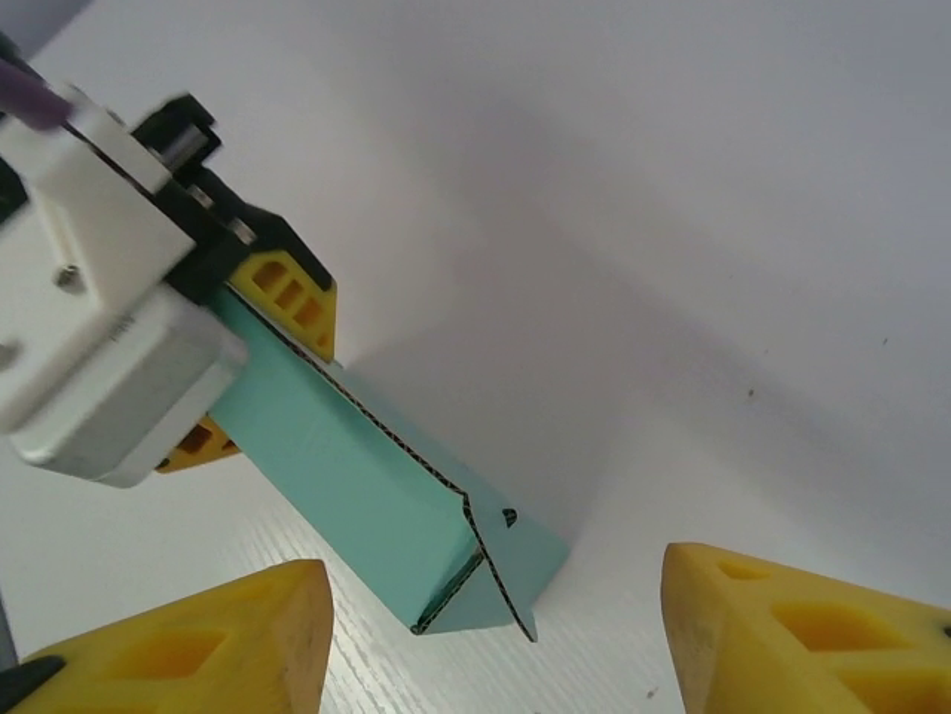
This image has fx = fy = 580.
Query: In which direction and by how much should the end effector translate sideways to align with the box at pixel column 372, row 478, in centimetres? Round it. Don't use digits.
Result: three centimetres left
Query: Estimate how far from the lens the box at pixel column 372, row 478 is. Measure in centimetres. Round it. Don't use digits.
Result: fifteen centimetres
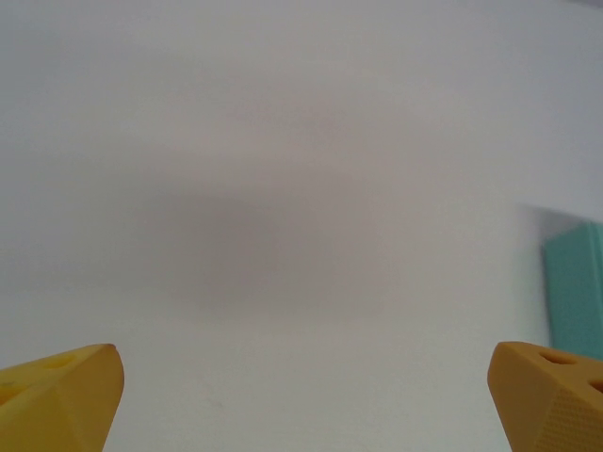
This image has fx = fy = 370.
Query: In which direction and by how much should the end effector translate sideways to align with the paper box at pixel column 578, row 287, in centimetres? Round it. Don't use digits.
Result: nineteen centimetres right
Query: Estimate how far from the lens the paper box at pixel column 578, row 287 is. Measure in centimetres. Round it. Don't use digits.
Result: twenty-five centimetres
